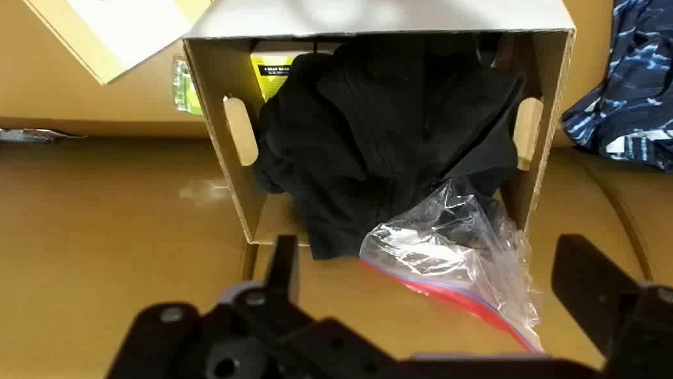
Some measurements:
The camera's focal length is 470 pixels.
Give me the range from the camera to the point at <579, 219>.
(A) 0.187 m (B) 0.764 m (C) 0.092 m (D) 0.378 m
B
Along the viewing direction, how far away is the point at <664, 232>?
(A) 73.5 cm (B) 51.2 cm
A
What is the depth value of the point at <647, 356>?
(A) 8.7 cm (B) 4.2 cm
A
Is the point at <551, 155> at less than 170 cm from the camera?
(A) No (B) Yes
B
